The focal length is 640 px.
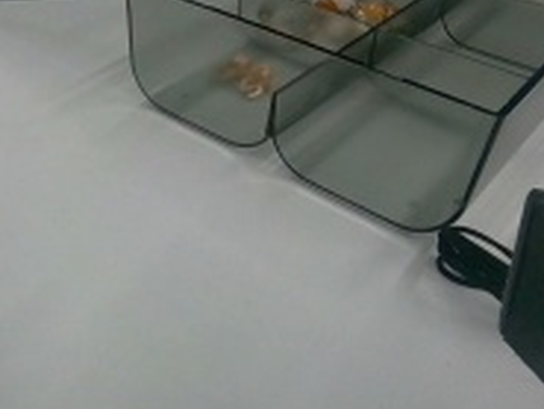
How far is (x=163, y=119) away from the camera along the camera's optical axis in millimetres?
224

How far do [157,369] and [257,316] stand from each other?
1.16 inches

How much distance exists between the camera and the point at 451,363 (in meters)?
0.156

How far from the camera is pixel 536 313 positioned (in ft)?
0.277

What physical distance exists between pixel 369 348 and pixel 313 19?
136 mm

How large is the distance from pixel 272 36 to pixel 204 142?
0.162 feet

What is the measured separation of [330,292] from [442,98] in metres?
0.055

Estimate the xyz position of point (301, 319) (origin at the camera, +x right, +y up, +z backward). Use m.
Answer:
(0.007, -0.029, -0.161)

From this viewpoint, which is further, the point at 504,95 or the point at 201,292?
the point at 504,95

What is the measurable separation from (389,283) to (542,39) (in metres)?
0.151

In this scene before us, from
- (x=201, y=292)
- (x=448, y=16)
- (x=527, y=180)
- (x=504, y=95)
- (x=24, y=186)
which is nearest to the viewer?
(x=201, y=292)

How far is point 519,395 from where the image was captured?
151mm

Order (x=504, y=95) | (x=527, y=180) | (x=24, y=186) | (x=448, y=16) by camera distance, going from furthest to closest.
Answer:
(x=448, y=16) → (x=504, y=95) → (x=527, y=180) → (x=24, y=186)

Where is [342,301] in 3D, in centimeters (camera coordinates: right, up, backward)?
(1.7, -2.5, -16.7)

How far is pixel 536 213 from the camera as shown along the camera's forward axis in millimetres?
85

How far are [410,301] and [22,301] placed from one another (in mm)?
99

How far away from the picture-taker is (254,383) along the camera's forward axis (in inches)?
5.68

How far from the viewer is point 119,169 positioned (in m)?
0.200

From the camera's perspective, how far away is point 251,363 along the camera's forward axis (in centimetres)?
14.8

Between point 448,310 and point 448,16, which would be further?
point 448,16

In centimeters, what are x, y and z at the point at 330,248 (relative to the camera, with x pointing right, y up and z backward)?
(1.6, -1.2, -18.2)

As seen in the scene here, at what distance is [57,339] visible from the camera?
14.6 cm

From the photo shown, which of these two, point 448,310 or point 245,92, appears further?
point 245,92
